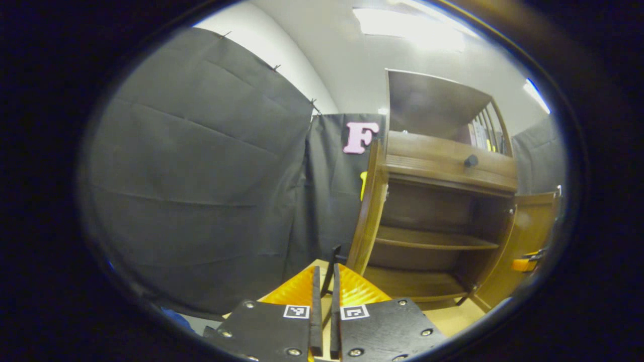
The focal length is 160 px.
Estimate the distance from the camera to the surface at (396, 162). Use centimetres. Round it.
24 cm

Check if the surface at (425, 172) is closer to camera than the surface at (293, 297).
No

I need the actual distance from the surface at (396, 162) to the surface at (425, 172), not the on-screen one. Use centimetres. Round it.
5 cm

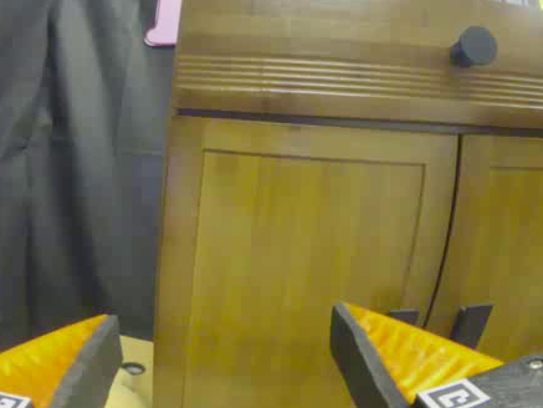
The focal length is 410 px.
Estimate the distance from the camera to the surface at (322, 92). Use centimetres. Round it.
42 cm

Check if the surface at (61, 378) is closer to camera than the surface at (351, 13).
Yes

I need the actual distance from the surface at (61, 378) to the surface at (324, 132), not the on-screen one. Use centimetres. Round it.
38 cm

